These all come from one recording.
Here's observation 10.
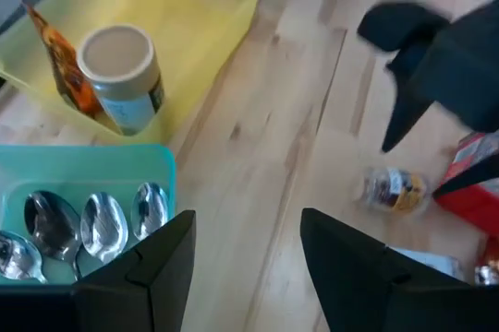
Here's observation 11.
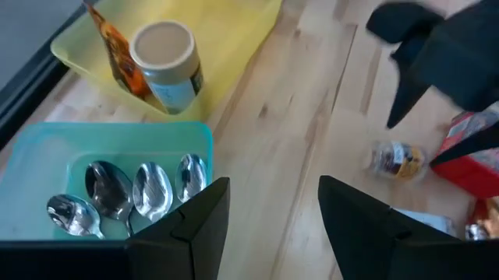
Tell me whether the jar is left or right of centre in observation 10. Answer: Left.
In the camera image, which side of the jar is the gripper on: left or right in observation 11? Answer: Right.
